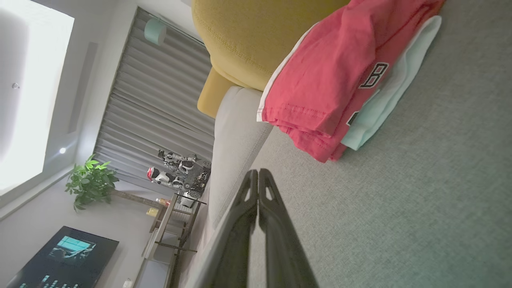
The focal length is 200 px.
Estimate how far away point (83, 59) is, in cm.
274.6
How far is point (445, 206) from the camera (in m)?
0.12
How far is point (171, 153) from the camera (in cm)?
357.0
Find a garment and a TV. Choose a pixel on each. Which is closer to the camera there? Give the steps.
Garment: pixel (379, 105), depth ~ 17.4 cm
TV: pixel (66, 265), depth ~ 211.6 cm
Comparison: 17.4 < 211.6
Answer: garment
